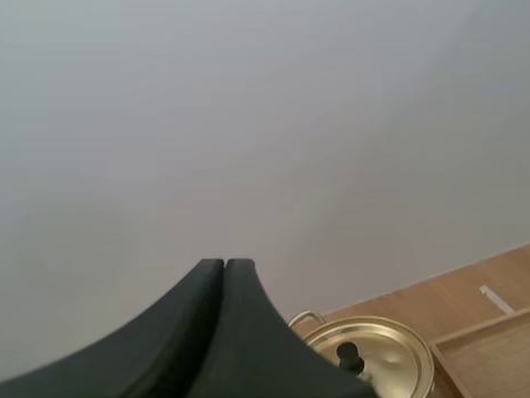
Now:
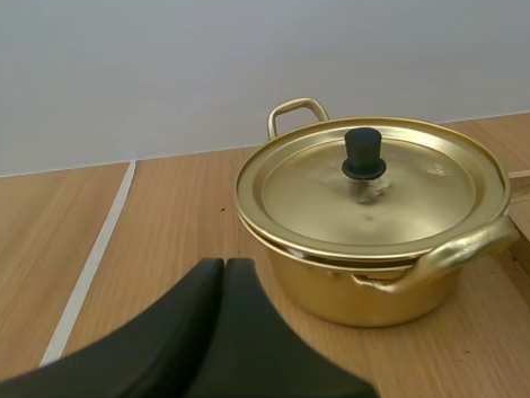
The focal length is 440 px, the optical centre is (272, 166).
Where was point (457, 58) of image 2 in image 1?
[401, 245]
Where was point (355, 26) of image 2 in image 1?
[328, 242]
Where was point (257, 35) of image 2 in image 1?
[265, 261]
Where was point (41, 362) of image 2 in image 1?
out of view
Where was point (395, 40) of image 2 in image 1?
[356, 244]
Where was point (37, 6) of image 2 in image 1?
[120, 274]
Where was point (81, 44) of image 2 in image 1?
[149, 291]
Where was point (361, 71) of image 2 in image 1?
[339, 267]
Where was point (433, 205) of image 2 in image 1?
[394, 388]
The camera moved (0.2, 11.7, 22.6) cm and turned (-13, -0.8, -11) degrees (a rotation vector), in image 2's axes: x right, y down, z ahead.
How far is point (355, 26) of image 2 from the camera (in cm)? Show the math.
Match in image 1: (328, 242)
Lens distortion: small
Without the rotation = (328, 242) rotated by (13, 0.8, 11) degrees = (327, 152)
Shift in y = 152 − 26 = 126 px
Pixels from centre = 152 − 166 = -14 px
Depth = (focal length × move down − pixels from centre × move ahead) / shift = (440 × 11.7 − (-14) × 22.6) / 126 = (5148 − (-316.4)) / 126 = 5464.4 / 126 = 43.4 cm
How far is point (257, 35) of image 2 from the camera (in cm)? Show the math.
Match in image 1: (265, 261)
Lens distortion: small
Without the rotation = (265, 261) rotated by (13, 0.8, 11) degrees = (263, 158)
Shift in y = 158 − 35 = 123 px
Pixels from centre = 158 − 166 = -8 px
Depth = (focal length × move down − pixels from centre × move ahead) / shift = (440 × 11.7 − (-8) × 22.6) / 123 = (5148 − (-180.8)) / 123 = 5328.8 / 123 = 43.3 cm
